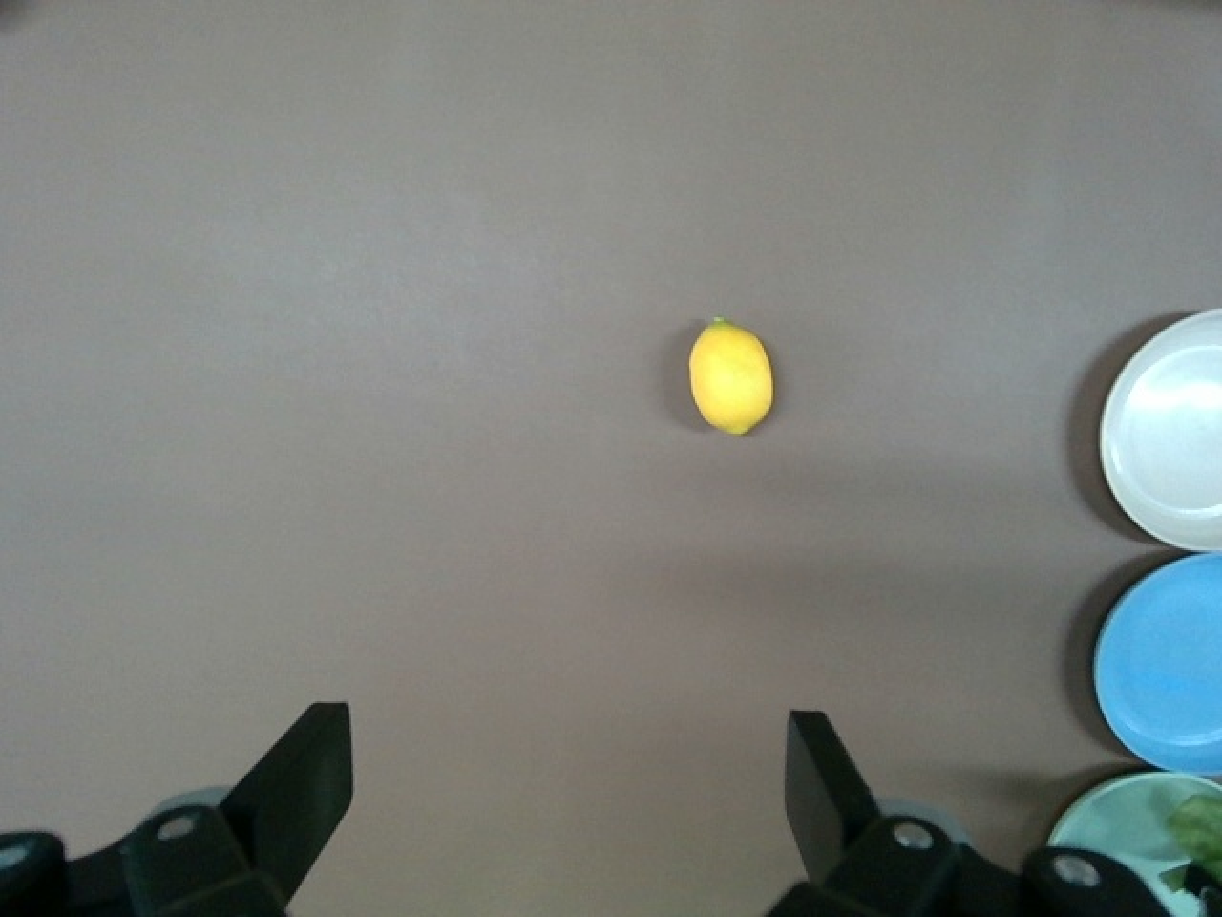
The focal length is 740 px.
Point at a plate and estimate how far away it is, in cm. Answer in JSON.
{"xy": [1159, 430], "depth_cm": 61.3}
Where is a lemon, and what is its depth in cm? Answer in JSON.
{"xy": [732, 371], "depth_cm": 56.6}
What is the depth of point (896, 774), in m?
0.663
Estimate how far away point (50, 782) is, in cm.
67.3
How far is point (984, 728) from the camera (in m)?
0.657
